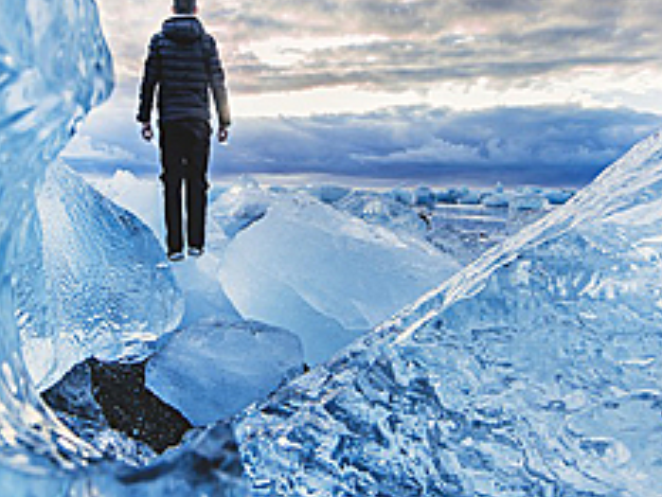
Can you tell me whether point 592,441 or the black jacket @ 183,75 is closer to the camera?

point 592,441

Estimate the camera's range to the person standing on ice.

4.93 m

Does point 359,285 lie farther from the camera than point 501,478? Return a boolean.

true

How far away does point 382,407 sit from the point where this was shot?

1.87 m

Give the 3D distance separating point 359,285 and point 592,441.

1.93 m

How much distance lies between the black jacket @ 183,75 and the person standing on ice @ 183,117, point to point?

0.28 m

